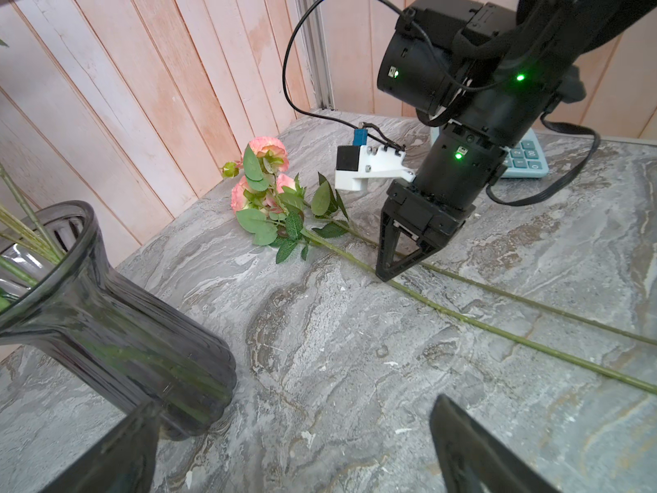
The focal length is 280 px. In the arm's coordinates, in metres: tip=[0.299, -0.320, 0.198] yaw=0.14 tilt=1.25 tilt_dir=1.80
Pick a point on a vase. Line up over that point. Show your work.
Vase: pixel (53, 314)
Going straight down, the gripper lands at: (357, 482)
Offset right in the image ~ -0.135 m
Offset up in the image ~ 0.053 m
Image right, in the arm's axes = (cos(yaw), sin(yaw)) = (cos(0.14), sin(0.14)) = (0.990, 0.140)
Image up, in the arm's axes = (-sin(yaw), cos(yaw)) = (-0.140, 0.990)
Move = offset right * image right + offset up * image up = -0.135 * (0.990, 0.140) + 0.053 * (-0.140, 0.990) = (-0.141, 0.034) m
New position = tip + move = (0.299, -0.320) + (-0.141, 0.034) = (0.158, -0.286) m
Length of the move = sqrt((-0.141)**2 + 0.034**2) = 0.145 m
Already lined up (within 0.02 m)? 0.145 >= 0.02, so no
